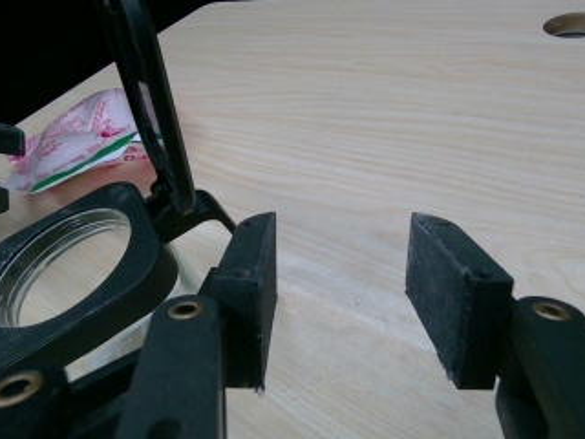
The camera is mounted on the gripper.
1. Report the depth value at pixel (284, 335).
200 mm
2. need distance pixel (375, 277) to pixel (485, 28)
293 mm
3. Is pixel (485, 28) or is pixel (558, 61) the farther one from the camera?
Pixel (485, 28)
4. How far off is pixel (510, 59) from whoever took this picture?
315 mm
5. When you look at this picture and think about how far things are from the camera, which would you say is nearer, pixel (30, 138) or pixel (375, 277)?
Pixel (375, 277)
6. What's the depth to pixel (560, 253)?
188 mm
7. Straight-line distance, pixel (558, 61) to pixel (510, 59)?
34 mm
